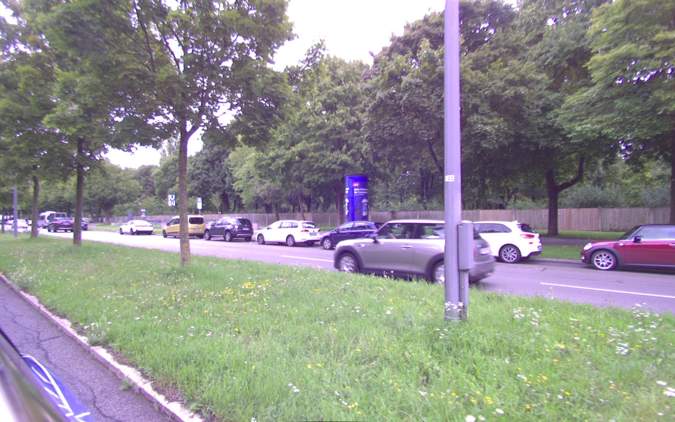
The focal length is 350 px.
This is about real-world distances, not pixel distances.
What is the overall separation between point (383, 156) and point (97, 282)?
13.1 metres

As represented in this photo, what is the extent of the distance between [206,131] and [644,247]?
1199 centimetres

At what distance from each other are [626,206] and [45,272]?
36038 millimetres

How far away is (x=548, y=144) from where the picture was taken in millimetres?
16375

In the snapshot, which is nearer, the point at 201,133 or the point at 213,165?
the point at 201,133

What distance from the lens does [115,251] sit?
43.7 feet

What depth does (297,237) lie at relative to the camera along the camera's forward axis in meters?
19.2

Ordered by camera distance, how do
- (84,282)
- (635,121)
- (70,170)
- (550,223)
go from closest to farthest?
(84,282), (635,121), (70,170), (550,223)

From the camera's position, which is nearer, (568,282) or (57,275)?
(57,275)

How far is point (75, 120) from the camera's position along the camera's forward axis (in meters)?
7.29

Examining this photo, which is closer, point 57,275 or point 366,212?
point 57,275

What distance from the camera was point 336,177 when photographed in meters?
24.7

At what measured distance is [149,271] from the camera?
26.0ft

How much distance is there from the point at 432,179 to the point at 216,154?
4044cm

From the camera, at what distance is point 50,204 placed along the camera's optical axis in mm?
75906

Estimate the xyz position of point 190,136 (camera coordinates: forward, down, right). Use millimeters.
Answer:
(7665, -1546, -3091)

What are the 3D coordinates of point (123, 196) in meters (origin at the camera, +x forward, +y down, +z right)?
(62.94, -2.38, -37.47)

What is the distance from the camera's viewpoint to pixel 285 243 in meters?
19.8

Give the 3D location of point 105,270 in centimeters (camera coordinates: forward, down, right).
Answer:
(850, 143, -550)

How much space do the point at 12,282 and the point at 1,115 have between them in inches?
228

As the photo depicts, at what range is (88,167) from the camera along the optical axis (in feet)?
40.7

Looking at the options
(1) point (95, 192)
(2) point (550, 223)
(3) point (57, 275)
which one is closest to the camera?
(3) point (57, 275)

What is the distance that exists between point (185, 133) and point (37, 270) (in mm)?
4795
